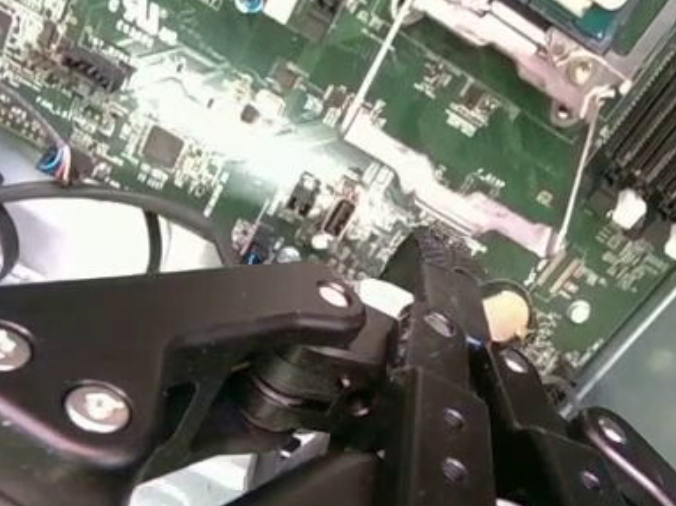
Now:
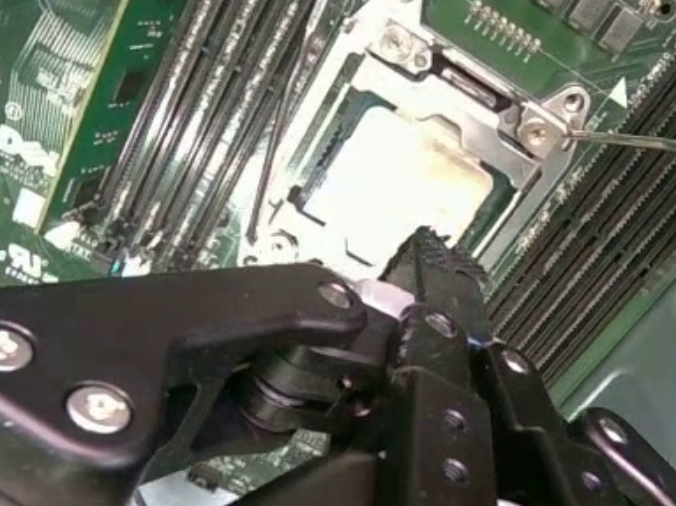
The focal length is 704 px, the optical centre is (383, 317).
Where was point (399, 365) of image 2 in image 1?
on the gripper
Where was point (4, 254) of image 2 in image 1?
[116, 3]
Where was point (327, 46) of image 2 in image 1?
out of view
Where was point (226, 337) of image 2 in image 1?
on the gripper
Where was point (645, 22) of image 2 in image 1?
out of view
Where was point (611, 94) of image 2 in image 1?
out of view
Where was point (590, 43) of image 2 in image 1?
out of view
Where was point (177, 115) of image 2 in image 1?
out of view
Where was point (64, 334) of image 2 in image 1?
on the gripper
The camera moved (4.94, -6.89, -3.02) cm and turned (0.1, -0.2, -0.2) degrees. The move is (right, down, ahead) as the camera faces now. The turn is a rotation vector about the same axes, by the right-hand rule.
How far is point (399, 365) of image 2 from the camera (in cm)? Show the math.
Same point in image 1: it moves with the camera, so can't triangulate
Depth ≈ 10.5 cm
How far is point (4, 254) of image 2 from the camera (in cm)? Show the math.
Same point in image 1: (116, 3)
Lens distortion: small
Without the rotation = (116, 3) rotated by (-0.1, 0.2, 0.2) degrees = (120, 4)
Parallax in y = 4 - 254 = -250 px
Pixels from centre = 4 - 317 = -313 px
Depth = (focal length * move down - pixels from centre * move ahead) / parallax = (704 * (-6.89) - (-313) * (-3.02)) / (-250) = (-4850.56 - 945.26) / (-250) = -5795.82 / (-250) = 23.2 cm
